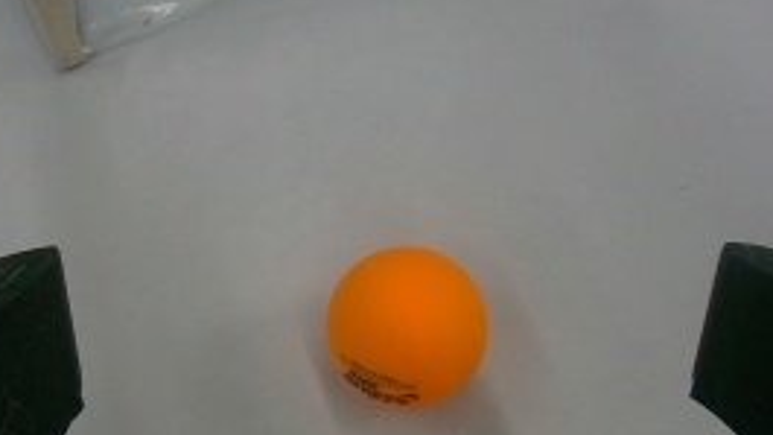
Prompt: Across, is the ball bigger than 6.1 centimeters? Answer yes or no.
Response: no

Prompt: depth of the ball
A rough figure will do.
Response: 14 centimeters

